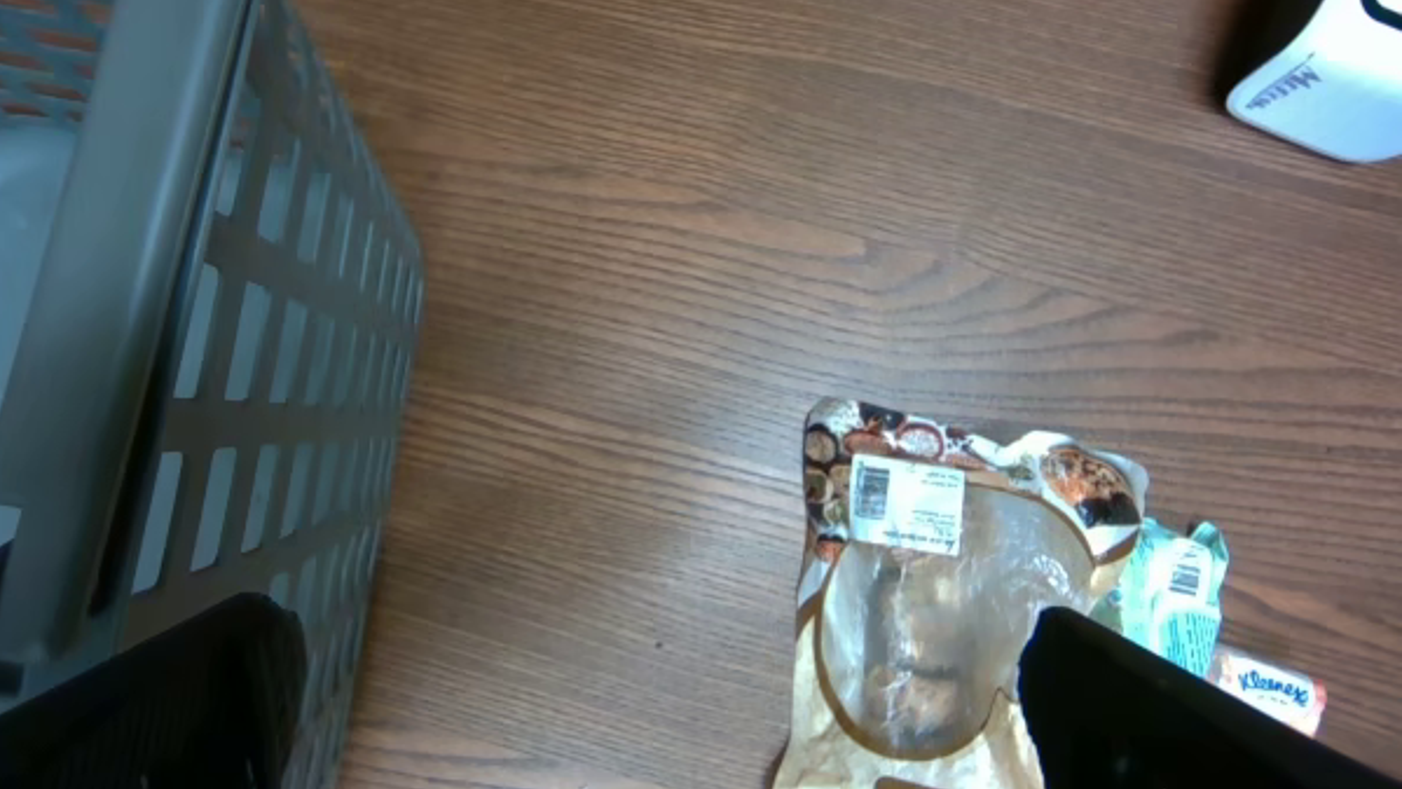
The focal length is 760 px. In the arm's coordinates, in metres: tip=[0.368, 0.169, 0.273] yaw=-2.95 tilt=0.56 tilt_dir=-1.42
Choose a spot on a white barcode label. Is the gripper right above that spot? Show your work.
White barcode label: at (904, 495)
Spot straight below the gripper: (636, 500)
Offset right in the image: about 0.119 m
Offset up in the image: about 0.006 m
Image right, in the arm's axes = (cos(yaw), sin(yaw)) = (cos(-2.95), sin(-2.95)) = (-0.982, -0.190)
Image up, in the arm's axes = (-sin(yaw), cos(yaw)) = (0.190, -0.982)
Move = offset right * image right + offset up * image up = 0.119 * (-0.982, -0.190) + 0.006 * (0.190, -0.982) = (-0.116, -0.029) m
New position = tip + move = (0.368, 0.169) + (-0.116, -0.029) = (0.252, 0.140) m
Length of the move = sqrt((-0.116)^2 + (-0.029)^2) = 0.120 m
Lined up (within 0.02 m)? 0.120 >= 0.02, so no
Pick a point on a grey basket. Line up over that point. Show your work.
Grey basket: at (167, 277)
Spot straight below the gripper: (636, 500)
Offset right in the image: about -0.068 m
Offset up in the image: about 0.048 m
Image right, in the arm's axes = (cos(yaw), sin(yaw)) = (cos(-2.95), sin(-2.95)) = (-0.982, -0.190)
Image up, in the arm's axes = (-sin(yaw), cos(yaw)) = (0.190, -0.982)
Move = offset right * image right + offset up * image up = -0.068 * (-0.982, -0.190) + 0.048 * (0.190, -0.982) = (0.076, -0.034) m
New position = tip + move = (0.368, 0.169) + (0.076, -0.034) = (0.444, 0.135) m
Length of the move = sqrt(0.076^2 + (-0.034)^2) = 0.083 m
Lined up before moving (within 0.02 m)? 0.083 >= 0.02, so no
